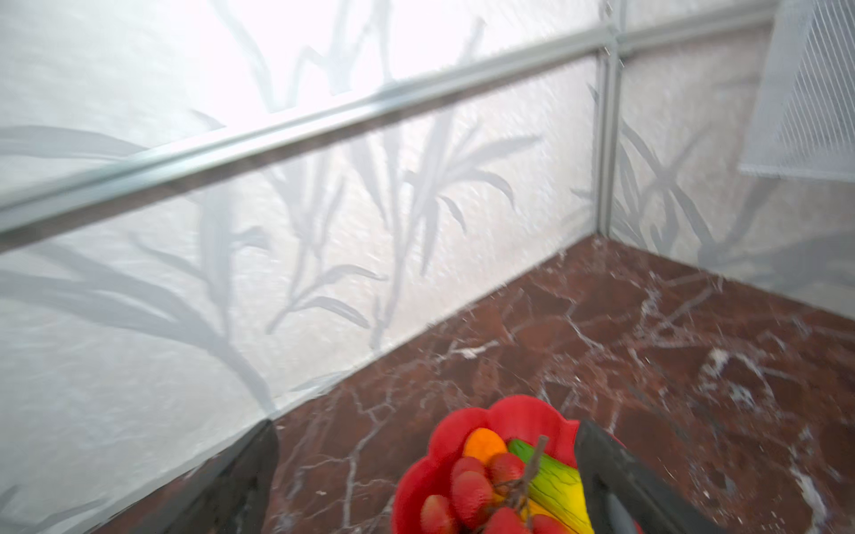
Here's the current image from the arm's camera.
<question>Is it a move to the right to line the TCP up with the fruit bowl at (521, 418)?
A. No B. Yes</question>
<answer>B. Yes</answer>
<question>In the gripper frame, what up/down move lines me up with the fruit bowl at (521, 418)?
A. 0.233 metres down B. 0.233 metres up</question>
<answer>A. 0.233 metres down</answer>
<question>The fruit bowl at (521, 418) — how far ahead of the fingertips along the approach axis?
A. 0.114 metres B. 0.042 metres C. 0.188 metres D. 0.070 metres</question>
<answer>C. 0.188 metres</answer>
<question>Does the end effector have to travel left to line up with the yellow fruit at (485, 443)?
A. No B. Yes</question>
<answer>A. No</answer>
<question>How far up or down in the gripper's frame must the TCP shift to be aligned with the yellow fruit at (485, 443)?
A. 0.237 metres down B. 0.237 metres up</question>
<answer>A. 0.237 metres down</answer>
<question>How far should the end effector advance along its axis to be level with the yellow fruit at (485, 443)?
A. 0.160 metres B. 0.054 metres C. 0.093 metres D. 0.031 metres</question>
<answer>A. 0.160 metres</answer>
